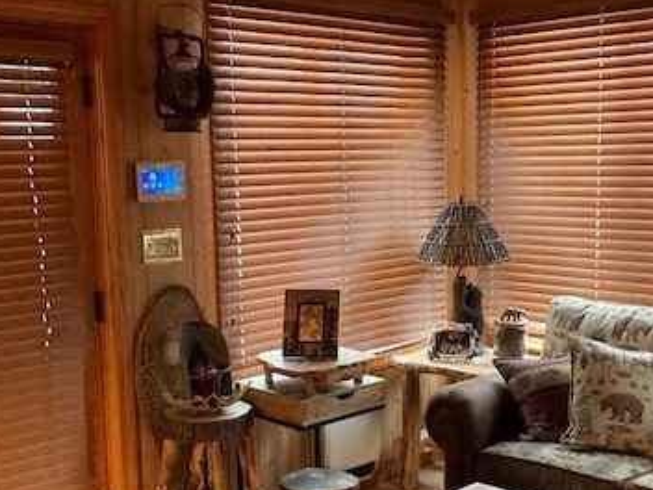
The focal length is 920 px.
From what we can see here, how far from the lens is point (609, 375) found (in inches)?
129

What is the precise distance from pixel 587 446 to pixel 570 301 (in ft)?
2.48

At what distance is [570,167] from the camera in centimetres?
419

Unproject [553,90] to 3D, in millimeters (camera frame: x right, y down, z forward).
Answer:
(1055, -719, 4237)

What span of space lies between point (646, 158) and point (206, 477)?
7.40 ft

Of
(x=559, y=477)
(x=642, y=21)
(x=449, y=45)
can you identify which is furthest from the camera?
(x=449, y=45)

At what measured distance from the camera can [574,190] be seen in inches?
165

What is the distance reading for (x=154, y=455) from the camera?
3.59m

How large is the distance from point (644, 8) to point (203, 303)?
2.22m

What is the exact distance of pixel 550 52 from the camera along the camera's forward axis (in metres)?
4.24

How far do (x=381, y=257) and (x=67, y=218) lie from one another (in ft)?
4.98

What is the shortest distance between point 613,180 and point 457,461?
147cm

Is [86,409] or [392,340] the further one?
[392,340]

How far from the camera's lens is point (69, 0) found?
10.8 feet

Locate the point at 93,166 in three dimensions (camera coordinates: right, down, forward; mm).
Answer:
(-844, -286, 3465)

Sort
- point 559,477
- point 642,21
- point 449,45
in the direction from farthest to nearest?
point 449,45, point 642,21, point 559,477

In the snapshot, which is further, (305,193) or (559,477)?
(305,193)

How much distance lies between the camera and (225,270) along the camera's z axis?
378 centimetres

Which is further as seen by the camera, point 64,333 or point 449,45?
point 449,45

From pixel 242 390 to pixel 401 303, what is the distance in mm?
1105

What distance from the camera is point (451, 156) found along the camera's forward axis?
463cm

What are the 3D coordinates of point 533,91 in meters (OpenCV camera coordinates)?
(0.98, -0.72, 4.31)

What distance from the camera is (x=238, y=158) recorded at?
12.4ft
